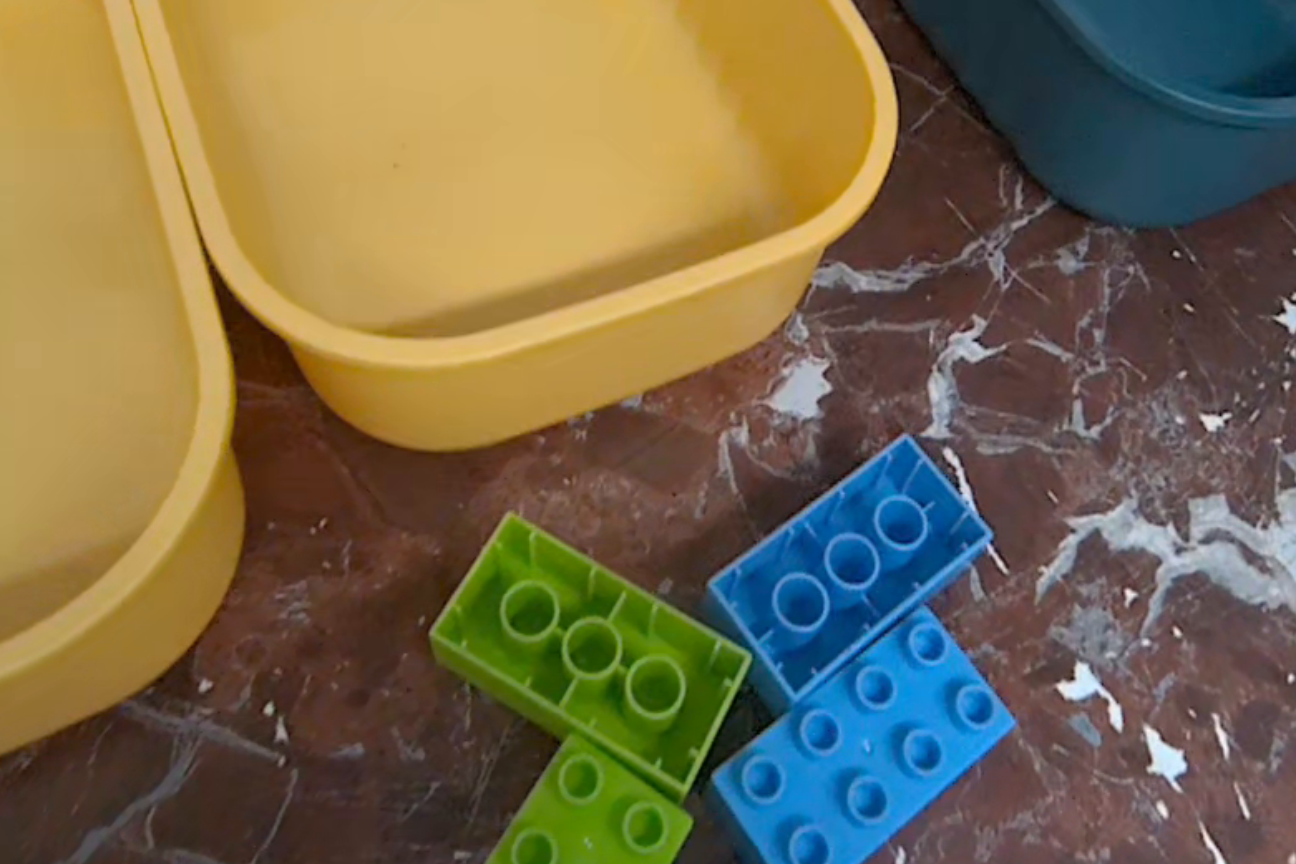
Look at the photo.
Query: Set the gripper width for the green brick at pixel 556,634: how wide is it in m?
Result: 0.035 metres
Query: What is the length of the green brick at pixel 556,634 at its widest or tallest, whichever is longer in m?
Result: 0.065 metres
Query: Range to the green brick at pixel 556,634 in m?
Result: 0.247 metres
